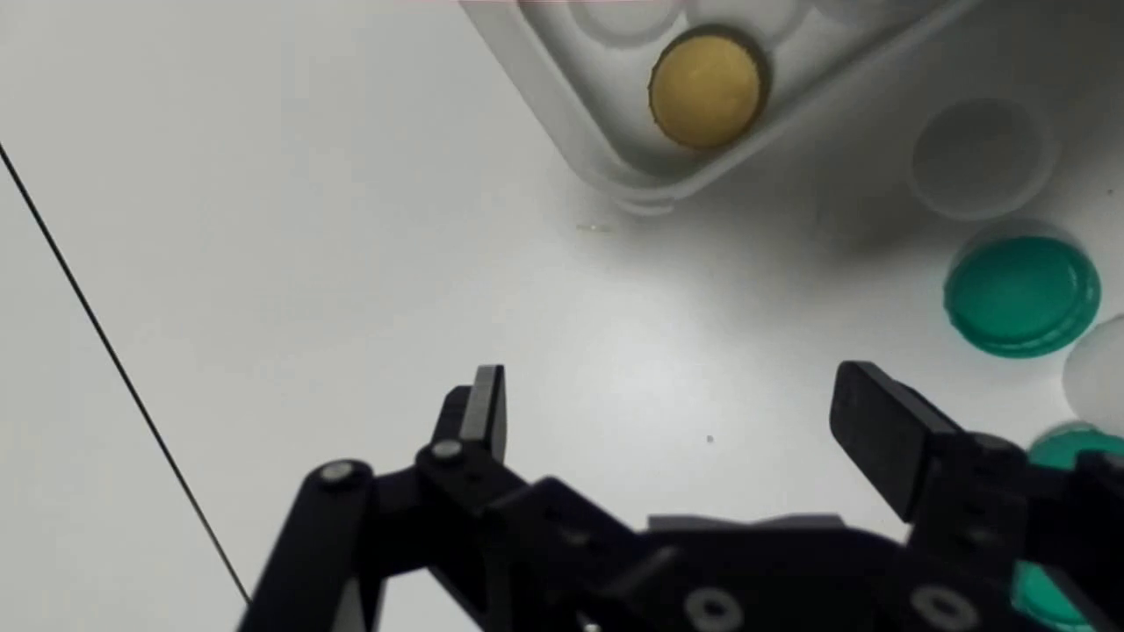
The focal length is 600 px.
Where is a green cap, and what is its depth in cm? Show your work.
Pixel: (1024, 283)
Endpoints: (1023, 237), (1023, 357)
Apparent size = 357 - 237 = 120 px
Physical size ≈ 4.0 cm
Distance from the camera = focal length · physical size / apparent size = 600 · 4.0 / 120 = 20.0 cm
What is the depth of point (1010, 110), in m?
0.189
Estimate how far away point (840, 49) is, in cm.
19.7
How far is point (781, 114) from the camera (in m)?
0.206
